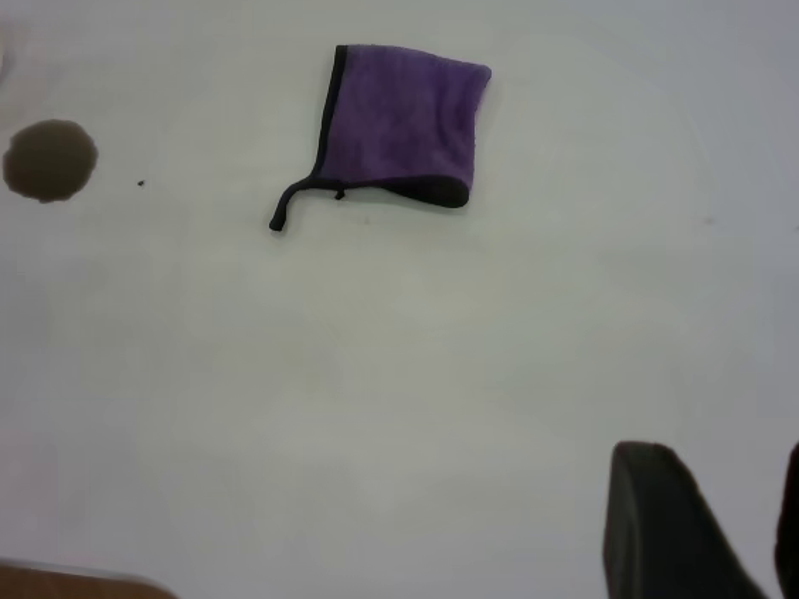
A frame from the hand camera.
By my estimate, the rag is 0.577 m from the camera.
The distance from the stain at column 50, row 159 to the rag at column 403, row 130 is 0.234 m.
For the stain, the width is 0.060 m.
